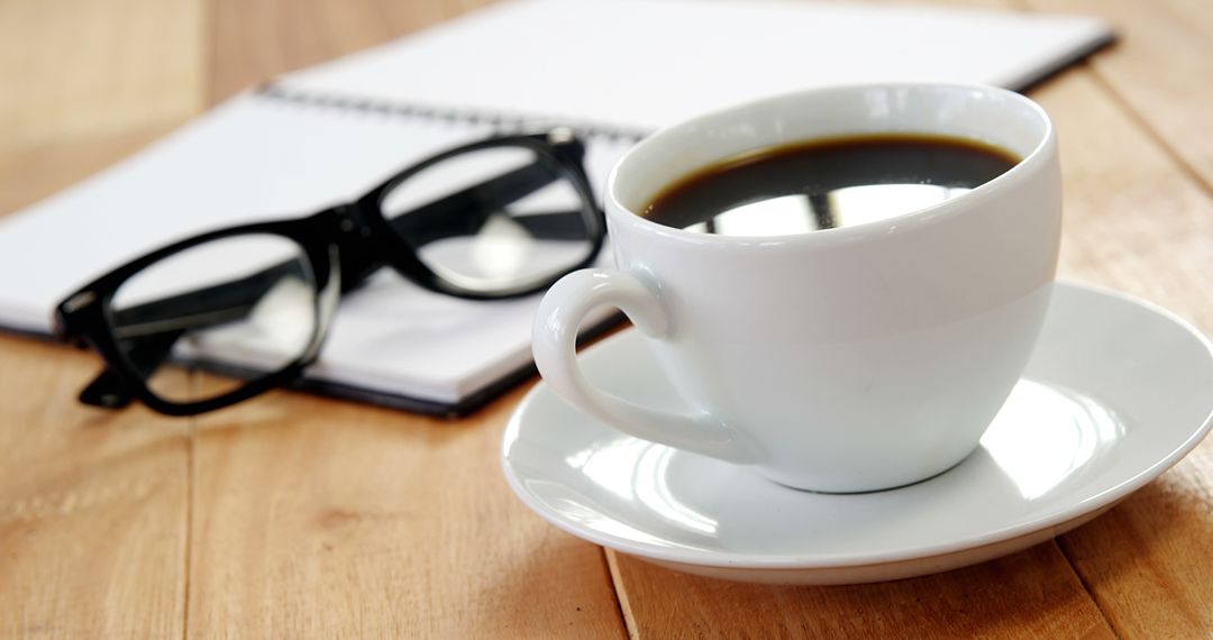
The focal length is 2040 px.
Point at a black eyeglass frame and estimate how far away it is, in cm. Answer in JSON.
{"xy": [331, 268], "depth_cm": 50.9}
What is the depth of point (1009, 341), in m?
0.376
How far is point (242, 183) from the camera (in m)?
0.597
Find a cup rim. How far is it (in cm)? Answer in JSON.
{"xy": [848, 230], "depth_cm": 35.9}
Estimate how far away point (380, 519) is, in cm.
42.6
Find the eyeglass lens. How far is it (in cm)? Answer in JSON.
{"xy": [491, 218], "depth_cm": 53.5}
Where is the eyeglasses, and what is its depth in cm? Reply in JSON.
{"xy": [322, 259], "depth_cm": 51.0}
